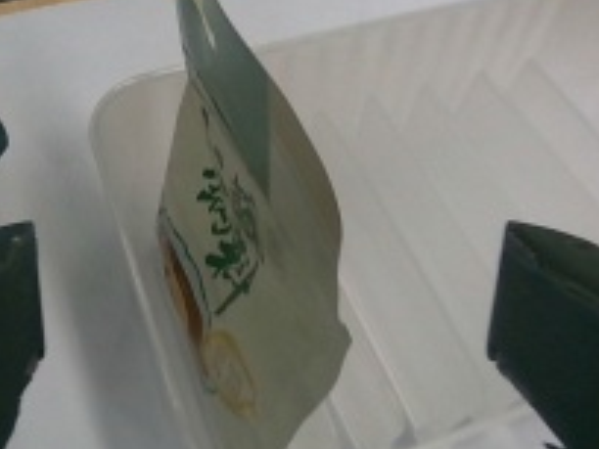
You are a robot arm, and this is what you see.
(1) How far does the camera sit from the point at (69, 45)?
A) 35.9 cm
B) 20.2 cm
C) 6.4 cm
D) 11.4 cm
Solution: A
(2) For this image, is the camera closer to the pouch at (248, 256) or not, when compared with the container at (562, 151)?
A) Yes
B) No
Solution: A
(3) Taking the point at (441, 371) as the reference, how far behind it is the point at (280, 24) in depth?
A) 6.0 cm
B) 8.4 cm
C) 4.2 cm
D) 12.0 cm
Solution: D
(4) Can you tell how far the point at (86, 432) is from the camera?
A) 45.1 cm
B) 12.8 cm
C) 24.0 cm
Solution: C
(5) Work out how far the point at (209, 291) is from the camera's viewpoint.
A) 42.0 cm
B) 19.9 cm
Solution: B
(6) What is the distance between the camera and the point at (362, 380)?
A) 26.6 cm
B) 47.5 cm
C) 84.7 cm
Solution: A
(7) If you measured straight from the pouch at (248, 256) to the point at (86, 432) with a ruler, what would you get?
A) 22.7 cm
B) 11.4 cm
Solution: B
